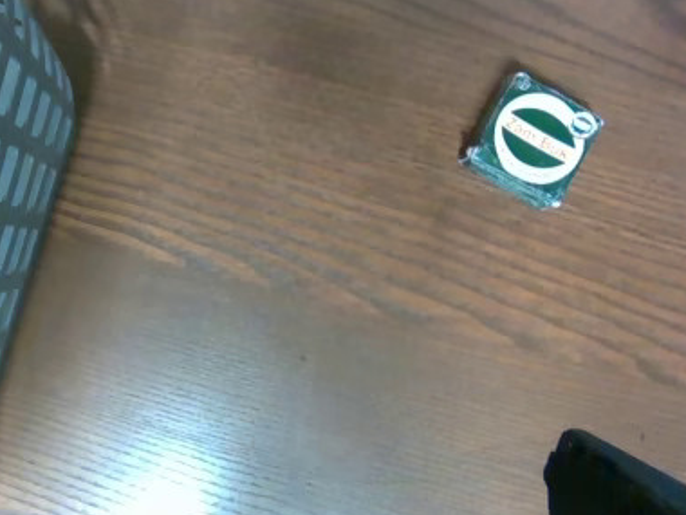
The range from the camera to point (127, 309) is 0.37 metres.
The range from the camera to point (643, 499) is 0.08 metres.
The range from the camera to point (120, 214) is 0.37 metres.
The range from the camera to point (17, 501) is 0.35 metres.
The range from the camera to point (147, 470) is 0.36 metres.
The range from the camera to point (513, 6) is 0.41 metres.
